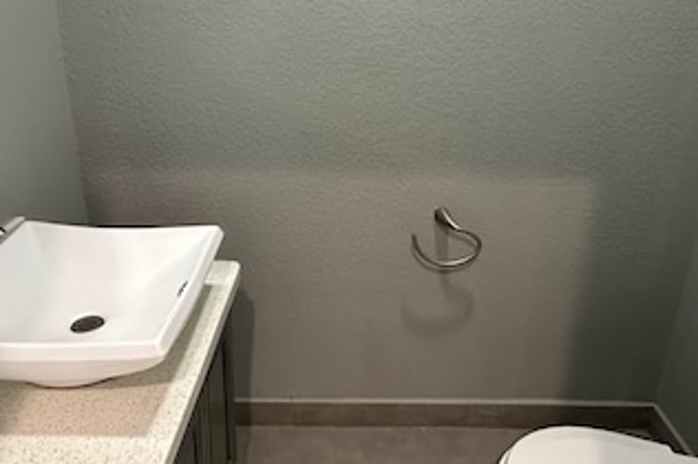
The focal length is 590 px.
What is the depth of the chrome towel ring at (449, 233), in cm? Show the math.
Endpoints: (432, 214), (481, 254)
Actual size ≈ 18.1 cm
Size in the image = sqrt((481 - 432)^2 + (254 - 214)^2) = 63 px
Distance = focal length * actual size / size in the image = 590 * 18.1 / 63 = 169.5 cm
